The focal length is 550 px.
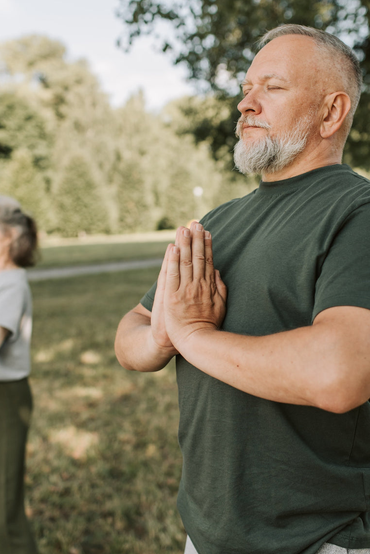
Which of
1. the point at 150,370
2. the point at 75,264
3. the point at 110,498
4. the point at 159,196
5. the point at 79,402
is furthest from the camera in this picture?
the point at 159,196

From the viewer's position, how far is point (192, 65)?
9.24m

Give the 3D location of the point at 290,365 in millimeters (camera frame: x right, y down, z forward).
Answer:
(214, 179, 1123)

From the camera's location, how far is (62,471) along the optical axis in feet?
14.8

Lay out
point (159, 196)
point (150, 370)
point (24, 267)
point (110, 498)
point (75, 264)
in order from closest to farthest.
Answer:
point (150, 370)
point (24, 267)
point (110, 498)
point (75, 264)
point (159, 196)

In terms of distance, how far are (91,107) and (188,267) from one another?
4102cm

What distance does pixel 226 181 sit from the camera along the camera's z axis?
97.5ft

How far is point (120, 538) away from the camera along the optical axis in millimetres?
3627

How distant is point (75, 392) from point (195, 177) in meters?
30.4

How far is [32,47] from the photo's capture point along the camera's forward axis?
4511 centimetres

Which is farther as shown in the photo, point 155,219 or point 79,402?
point 155,219

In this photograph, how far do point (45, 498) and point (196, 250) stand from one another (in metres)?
3.40

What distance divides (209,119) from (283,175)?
33.4ft

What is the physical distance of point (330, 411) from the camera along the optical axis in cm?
115

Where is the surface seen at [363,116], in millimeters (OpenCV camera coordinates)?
(3032, -2735, 9154)

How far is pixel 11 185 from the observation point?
29.8m

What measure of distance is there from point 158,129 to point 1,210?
39361 millimetres

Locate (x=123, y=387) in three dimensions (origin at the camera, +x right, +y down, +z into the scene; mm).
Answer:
(-694, 1254, 6434)

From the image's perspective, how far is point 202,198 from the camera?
3580cm

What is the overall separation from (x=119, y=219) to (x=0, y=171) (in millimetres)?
8116

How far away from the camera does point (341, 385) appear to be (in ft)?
3.51

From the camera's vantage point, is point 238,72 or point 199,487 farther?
point 238,72
